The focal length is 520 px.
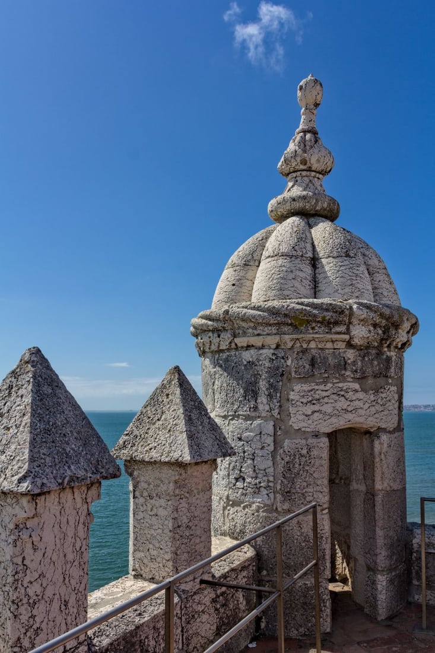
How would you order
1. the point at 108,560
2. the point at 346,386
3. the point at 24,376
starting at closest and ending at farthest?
the point at 24,376, the point at 346,386, the point at 108,560

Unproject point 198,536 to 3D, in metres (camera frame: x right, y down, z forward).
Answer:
(-0.13, 1.48, 3.64)

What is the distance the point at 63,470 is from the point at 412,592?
448 centimetres

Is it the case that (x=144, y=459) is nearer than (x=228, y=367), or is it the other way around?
(x=144, y=459)

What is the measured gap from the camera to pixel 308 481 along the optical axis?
462 cm

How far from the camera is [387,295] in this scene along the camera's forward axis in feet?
17.8

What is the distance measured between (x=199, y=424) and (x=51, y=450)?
148cm

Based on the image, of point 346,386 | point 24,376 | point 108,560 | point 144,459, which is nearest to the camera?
point 24,376

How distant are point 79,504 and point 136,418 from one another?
1.38 m

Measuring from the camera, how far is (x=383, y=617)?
4887 millimetres

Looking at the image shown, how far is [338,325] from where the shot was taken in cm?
471

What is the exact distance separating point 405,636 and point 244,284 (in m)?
3.55

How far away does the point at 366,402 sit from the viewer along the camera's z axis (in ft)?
15.9

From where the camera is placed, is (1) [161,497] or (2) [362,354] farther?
(2) [362,354]

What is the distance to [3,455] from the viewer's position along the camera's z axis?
2.36 m

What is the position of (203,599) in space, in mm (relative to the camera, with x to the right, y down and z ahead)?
(-99, 1984, 3760)

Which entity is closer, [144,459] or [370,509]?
[144,459]

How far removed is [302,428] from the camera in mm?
4664

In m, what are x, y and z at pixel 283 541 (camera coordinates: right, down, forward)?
(0.59, 1.92, 4.62)

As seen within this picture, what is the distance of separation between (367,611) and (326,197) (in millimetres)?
4227

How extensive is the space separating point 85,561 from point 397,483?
11.6 feet

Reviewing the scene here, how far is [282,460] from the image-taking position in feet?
15.3

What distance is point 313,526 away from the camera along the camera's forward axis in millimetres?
3799
